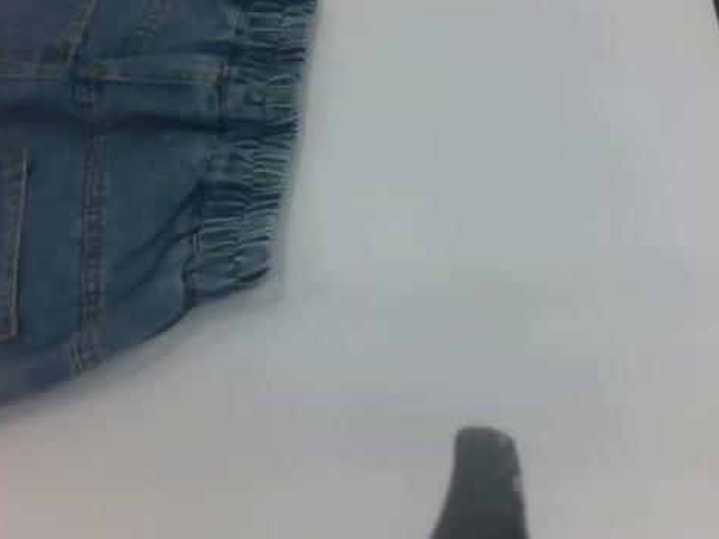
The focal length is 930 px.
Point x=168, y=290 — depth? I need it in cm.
It's about 45.5cm away.

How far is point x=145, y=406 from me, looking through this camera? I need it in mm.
About 430mm.

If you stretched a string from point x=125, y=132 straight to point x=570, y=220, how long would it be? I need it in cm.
Estimated: 24.3cm.

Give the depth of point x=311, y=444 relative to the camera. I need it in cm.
Roughly 41.4cm.

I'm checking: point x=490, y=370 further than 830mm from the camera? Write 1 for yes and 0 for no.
0

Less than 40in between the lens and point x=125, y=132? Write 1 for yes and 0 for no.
1

